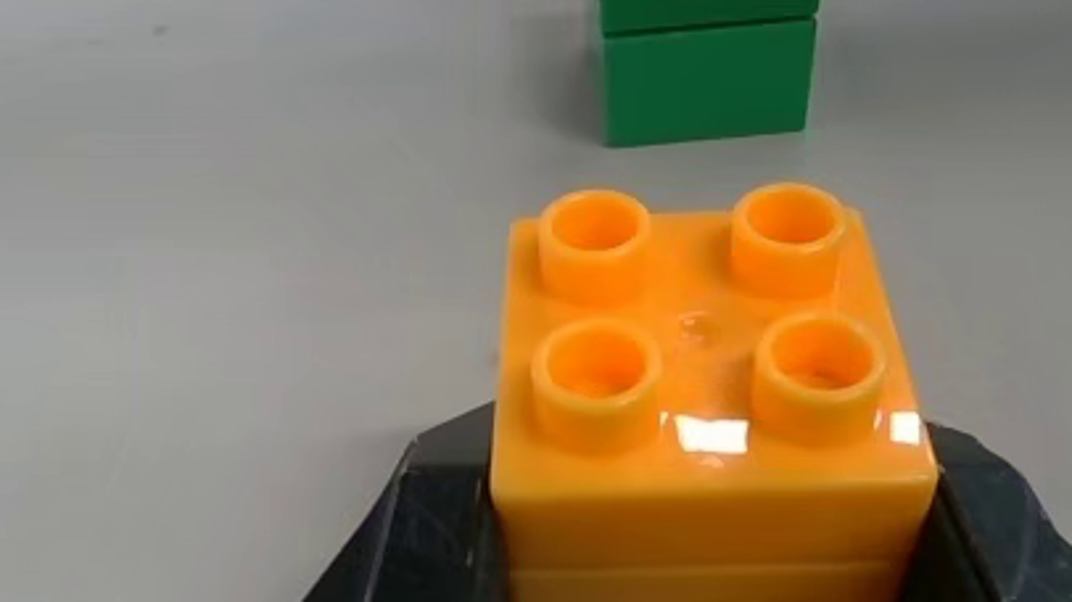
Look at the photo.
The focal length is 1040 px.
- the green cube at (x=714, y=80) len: 30 millimeters
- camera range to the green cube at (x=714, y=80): 150 millimeters
